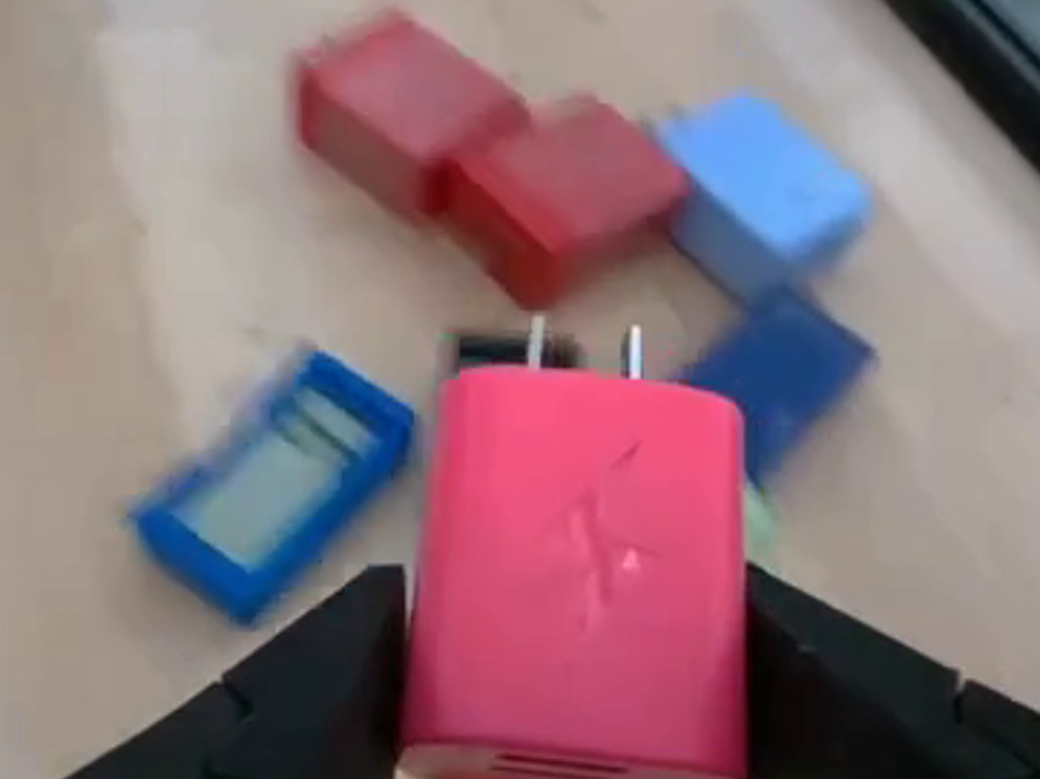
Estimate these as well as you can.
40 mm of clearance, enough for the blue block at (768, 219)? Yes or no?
no
